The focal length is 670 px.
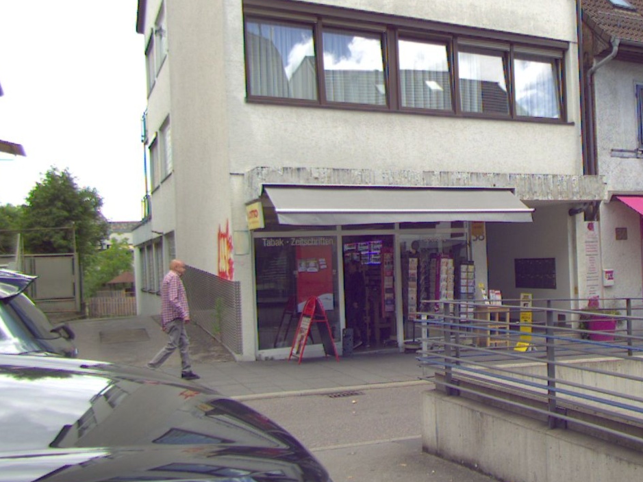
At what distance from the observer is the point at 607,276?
1473cm

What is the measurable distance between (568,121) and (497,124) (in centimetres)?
194

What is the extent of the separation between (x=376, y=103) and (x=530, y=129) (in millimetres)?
3557

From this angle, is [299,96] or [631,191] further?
[631,191]

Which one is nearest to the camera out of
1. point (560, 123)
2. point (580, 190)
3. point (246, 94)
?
point (246, 94)

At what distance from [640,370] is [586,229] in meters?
9.48

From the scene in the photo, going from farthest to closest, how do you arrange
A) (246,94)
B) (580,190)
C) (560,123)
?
(560,123), (580,190), (246,94)

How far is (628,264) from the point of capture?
15111 millimetres

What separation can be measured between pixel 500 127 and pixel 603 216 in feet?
11.3

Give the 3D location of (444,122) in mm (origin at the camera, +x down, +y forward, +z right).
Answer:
(-2309, 13447, 2472)

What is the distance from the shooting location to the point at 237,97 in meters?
12.1

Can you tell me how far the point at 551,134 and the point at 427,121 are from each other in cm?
314

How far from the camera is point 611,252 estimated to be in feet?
49.0

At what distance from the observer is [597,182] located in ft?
44.6

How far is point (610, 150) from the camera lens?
49.2 feet

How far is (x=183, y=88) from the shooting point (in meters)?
15.9

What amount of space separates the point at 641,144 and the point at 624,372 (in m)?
11.1

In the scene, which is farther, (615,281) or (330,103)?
(615,281)

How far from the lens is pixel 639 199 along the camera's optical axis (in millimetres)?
14469

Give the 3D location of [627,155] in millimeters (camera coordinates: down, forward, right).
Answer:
(-1979, 15142, 7253)

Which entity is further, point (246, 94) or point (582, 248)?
point (582, 248)

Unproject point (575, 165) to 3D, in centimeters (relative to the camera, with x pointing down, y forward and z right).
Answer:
(-166, 1455, 571)

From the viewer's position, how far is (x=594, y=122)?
1487 centimetres
